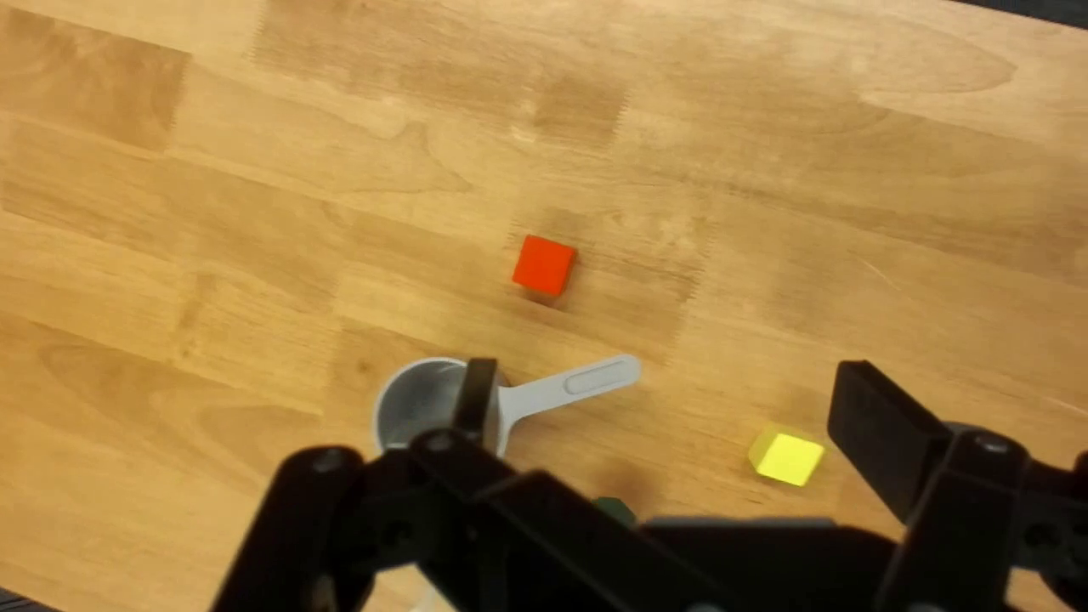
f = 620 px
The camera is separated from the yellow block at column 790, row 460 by 38.1 centimetres.
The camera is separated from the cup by 44.1 centimetres.
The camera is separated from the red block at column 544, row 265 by 40.1 centimetres.
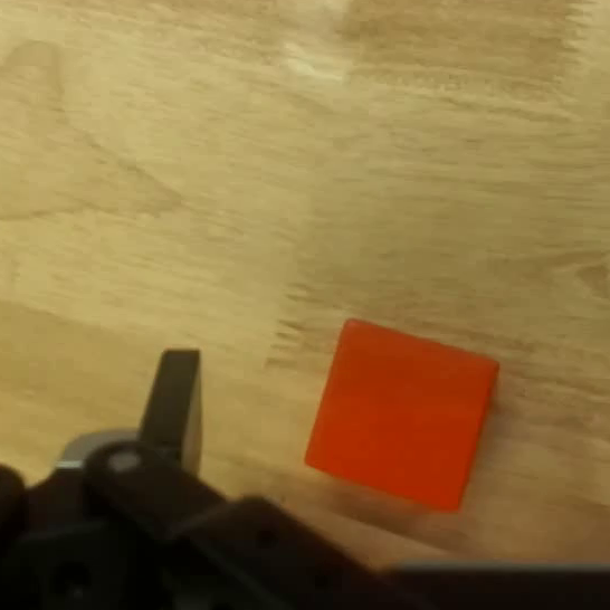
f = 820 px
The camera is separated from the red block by 16.6 centimetres.
